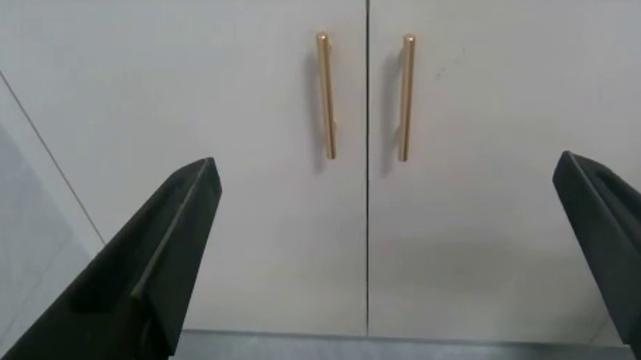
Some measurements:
> Would you say the point at (210, 76) lies more than 20cm from where the camera is? Return a boolean.
True
> Estimate how far from the lens the point at (59, 221) is. Measure in cm. Roughly is fine. Leave out the unit.
65
> How far into the scene is the point at (413, 27), counting from the camera (cm)? Roughly is fine. Leave out the unit.
42
> The point at (343, 6) vs the point at (529, 312), which is nearer the lens?
point at (343, 6)
> Depth reading at the point at (117, 4) (cm)? Roughly is fine. Leave out the unit.
44
> What's the spatial distance between the point at (413, 27) and the point at (59, 221) (cm)? Roughly is fine. Leave out the unit.
54
> how far away is the point at (508, 274) from the camera in this shot
Measure in cm. Roughly is fine. Leave out the unit.
67
